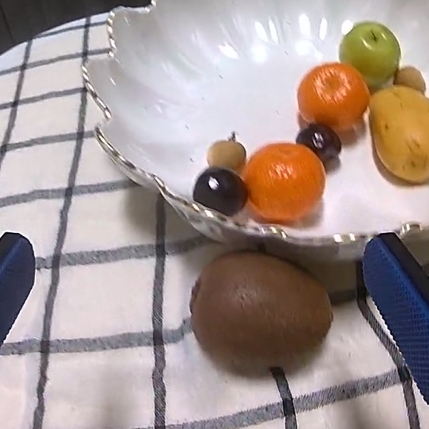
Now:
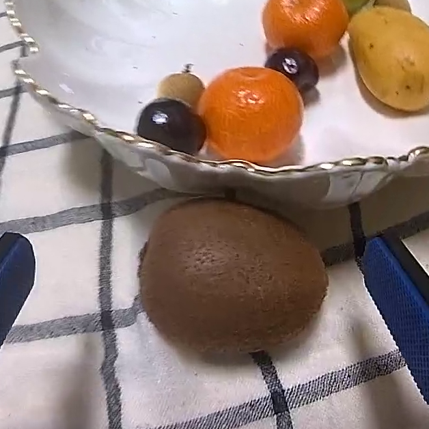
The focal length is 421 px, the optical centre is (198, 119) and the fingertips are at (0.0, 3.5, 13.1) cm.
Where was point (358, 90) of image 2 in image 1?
[373, 161]
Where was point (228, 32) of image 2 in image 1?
[267, 96]
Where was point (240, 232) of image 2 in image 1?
[269, 278]
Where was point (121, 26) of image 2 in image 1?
[176, 89]
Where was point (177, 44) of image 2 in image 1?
[223, 105]
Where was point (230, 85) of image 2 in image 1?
[269, 160]
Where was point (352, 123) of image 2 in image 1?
[366, 190]
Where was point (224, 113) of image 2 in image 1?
[263, 183]
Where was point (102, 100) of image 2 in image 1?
[162, 159]
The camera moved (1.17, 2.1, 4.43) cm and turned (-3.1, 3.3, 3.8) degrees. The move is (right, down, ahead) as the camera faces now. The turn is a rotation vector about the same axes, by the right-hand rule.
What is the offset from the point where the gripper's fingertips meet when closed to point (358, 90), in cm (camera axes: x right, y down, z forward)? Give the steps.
In image 1: (373, 161)
Lens distortion: too large to triangulate
Depth ≈ 21.6 cm
Right of the camera ≈ 8.7 cm
Down from the camera ≈ -1.6 cm
From the fingertips = (right, down, depth) − fingertips = (8.7, -1.6, 21.6) − (0.0, 3.5, 13.1) = (8.7, -5.1, 8.5) cm
Would the fingertips close on that exact spot? no
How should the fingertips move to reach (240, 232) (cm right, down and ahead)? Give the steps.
In image 1: (269, 278)
Lens distortion: too large to triangulate
Depth ≈ 12.4 cm
Right of the camera = (x − centre x) × depth ÷ focal length = (240 − 198) × 12.4 ÷ 421 = 1.2 cm
Down from the camera = (y − centre y) × depth ÷ focal length = (232 − 119) × 12.4 ÷ 421 = 3.3 cm
From the fingertips = (right, down, depth) − fingertips = (1.2, 3.3, 12.4) − (0.0, 3.5, 13.1) = (1.2, -0.2, -0.7) cm
Would the fingertips close on that exact spot? yes
